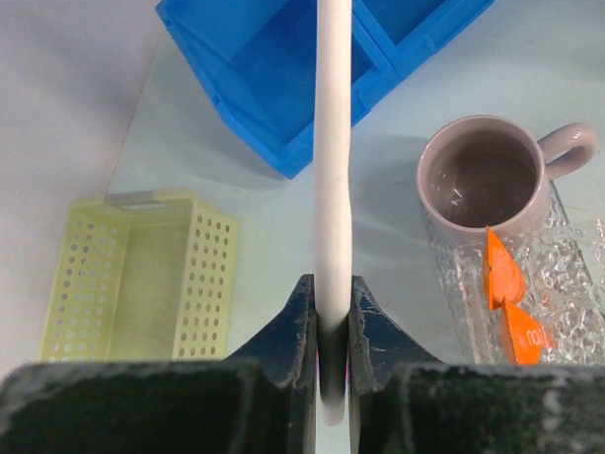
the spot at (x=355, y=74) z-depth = 434 mm
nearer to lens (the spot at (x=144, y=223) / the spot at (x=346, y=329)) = The spot at (x=346, y=329)
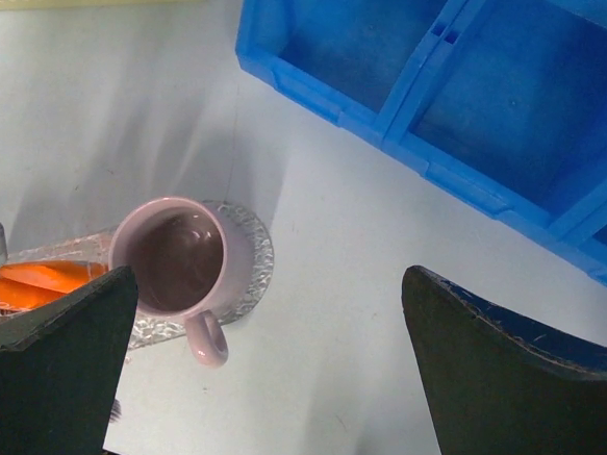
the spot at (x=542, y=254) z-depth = 399 mm
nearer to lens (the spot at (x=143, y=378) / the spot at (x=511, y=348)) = The spot at (x=511, y=348)
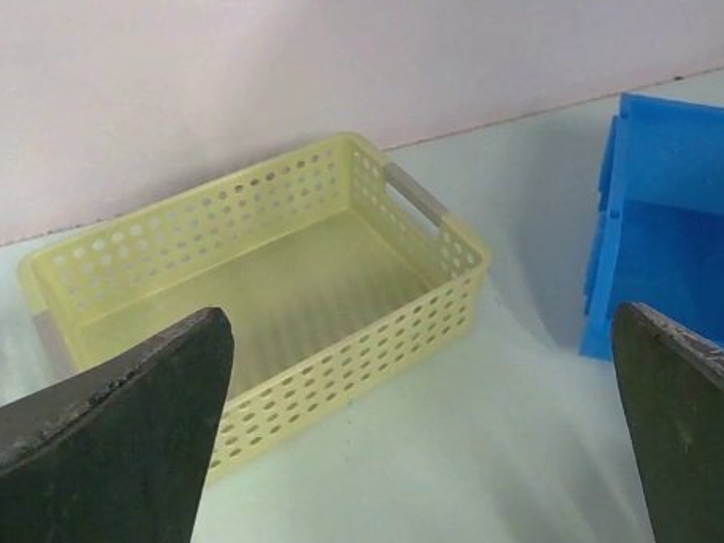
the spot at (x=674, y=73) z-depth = 827 mm
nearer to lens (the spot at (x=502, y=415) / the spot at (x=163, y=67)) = The spot at (x=502, y=415)
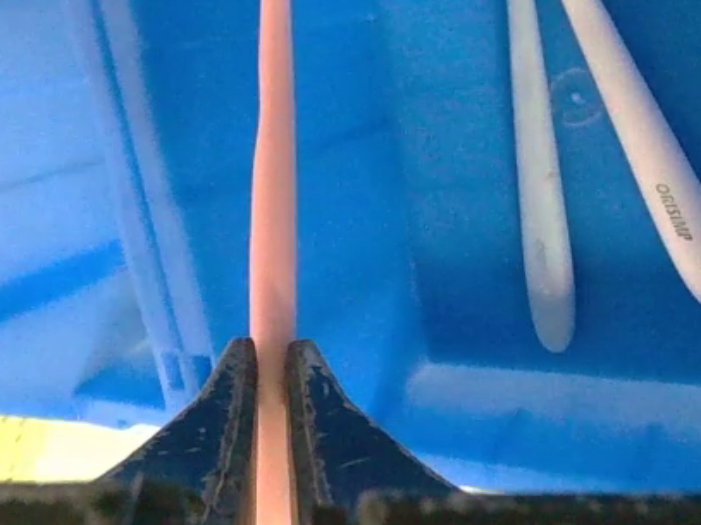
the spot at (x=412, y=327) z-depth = 274 mm
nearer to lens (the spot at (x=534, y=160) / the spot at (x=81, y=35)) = The spot at (x=81, y=35)
